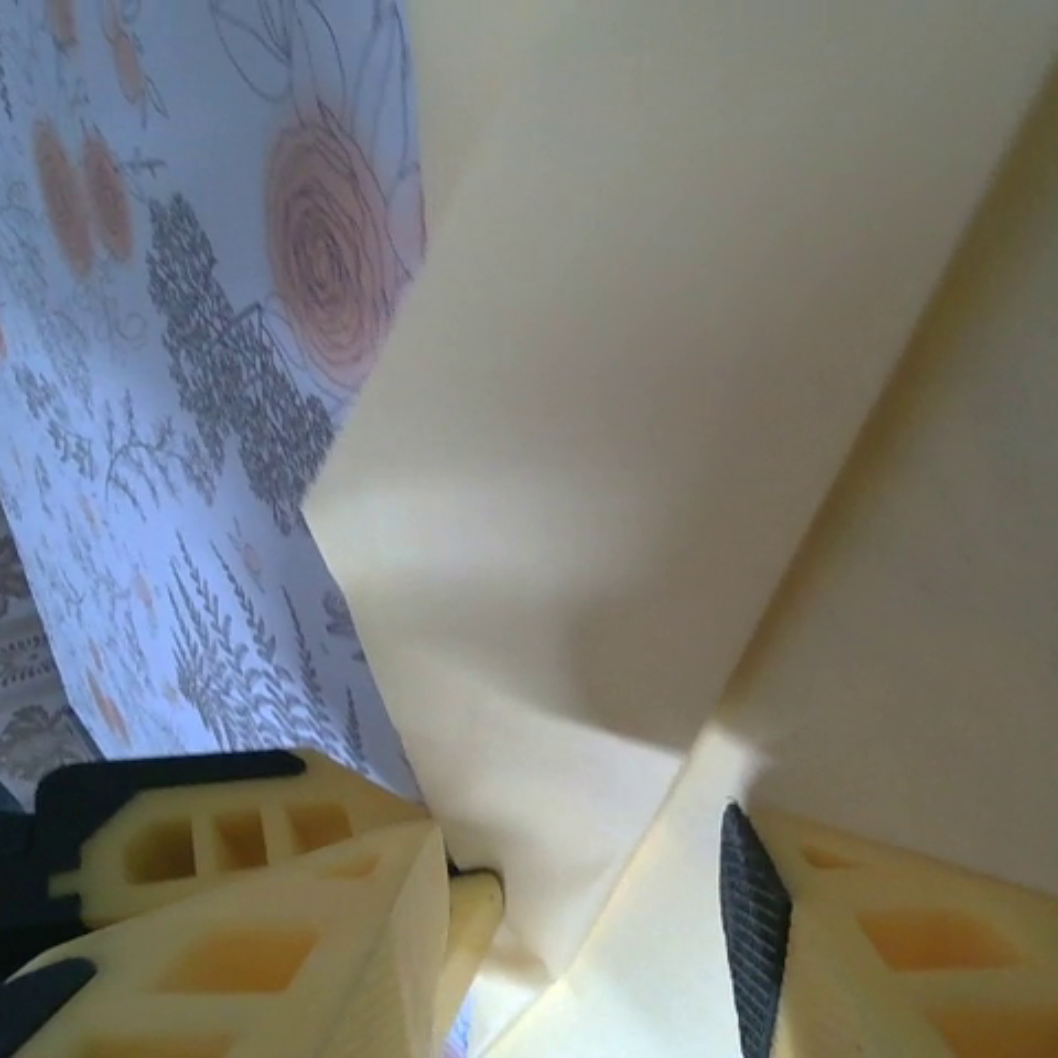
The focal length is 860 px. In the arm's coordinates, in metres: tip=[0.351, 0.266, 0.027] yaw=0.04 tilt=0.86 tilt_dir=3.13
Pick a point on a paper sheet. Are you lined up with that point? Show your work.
Paper sheet: at (713, 199)
Going straight down, the gripper lands at: (683, 794)
Gap right in the image: about 0.003 m
Gap up in the image: about 0.066 m
Image right, in the arm's axes = (cos(yaw), sin(yaw)) = (cos(0.04), sin(0.04)) = (0.999, 0.040)
Image up, in the arm's axes = (-sin(yaw), cos(yaw)) = (-0.040, 0.999)
Move = gap right * image right + gap up * image up = 0.003 * (0.999, 0.040) + 0.066 * (-0.040, 0.999) = (0.000, 0.066) m
Target = tip + move = (0.351, 0.266) + (0.000, 0.066) = (0.351, 0.332) m
Length of the move = sqrt(0.000^2 + 0.066^2) = 0.066 m
Lined up (within 0.02 m)? 0.066 >= 0.02, so no
